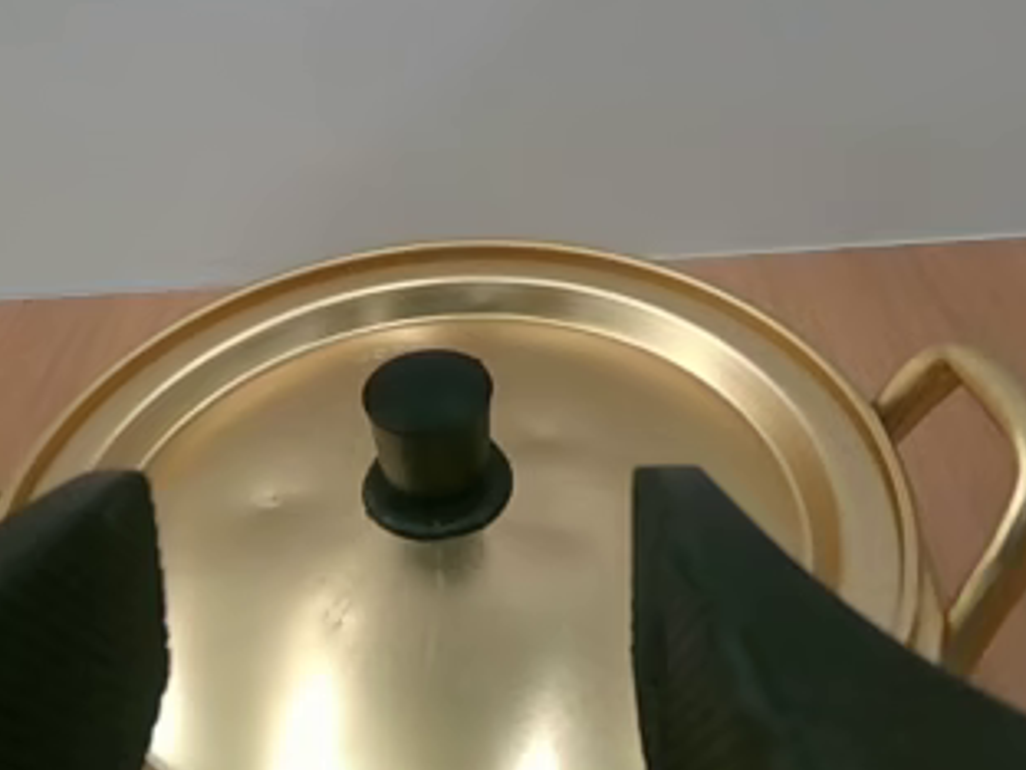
> Suppose the gold loop handle seen at (952, 366) is pushed on its left side, camera view. Does it slide toward the lid knob seen at (439, 472)?
no
> If the arms must not cross, with one working from the image's left and the other from its right, which object goes to the left arm, the lid knob seen at (439, 472) or the gold loop handle seen at (952, 366)?
the lid knob
